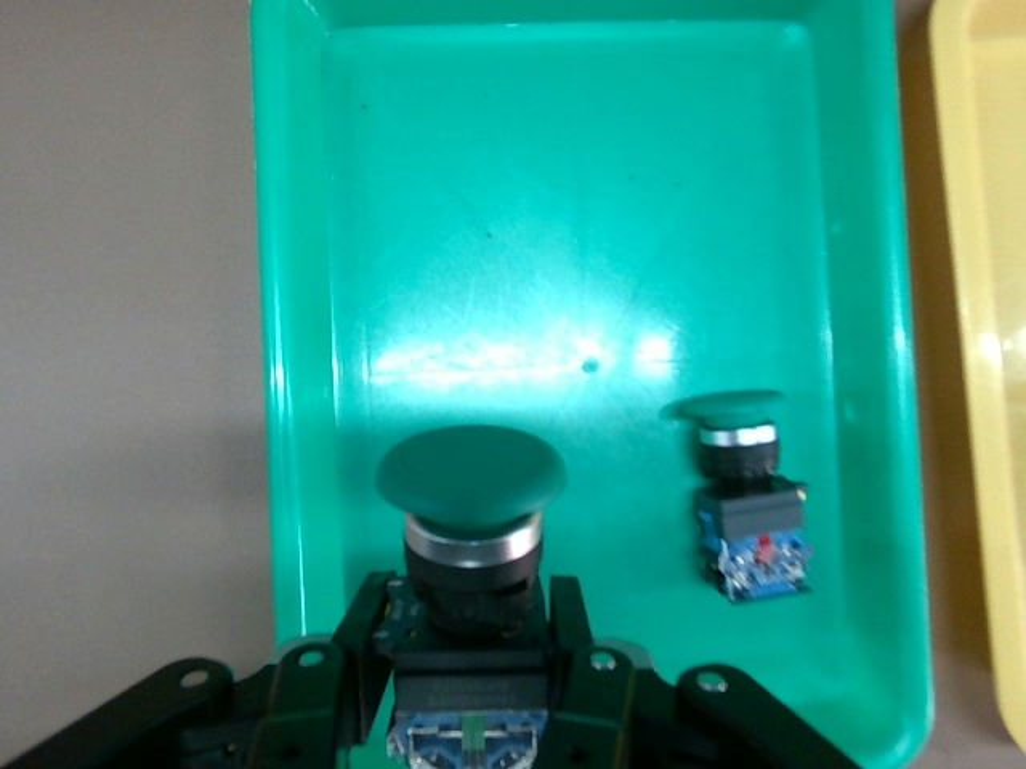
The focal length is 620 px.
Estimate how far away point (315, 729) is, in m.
0.09
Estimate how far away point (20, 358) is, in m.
0.25
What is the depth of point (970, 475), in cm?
24.6
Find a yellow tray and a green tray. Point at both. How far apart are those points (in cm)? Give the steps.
Yellow tray: at (978, 36), depth: about 26.6 cm
Green tray: at (553, 220), depth: about 26.3 cm
Difference in the image plane: about 20.0 cm
Depth difference = 26.6 - 26.3 = 0.3 cm
Distance = sqrt(difference in the image plane^2 + depth difference^2) = sqrt(20.0^2 + 0.3^2) = 20.0 cm
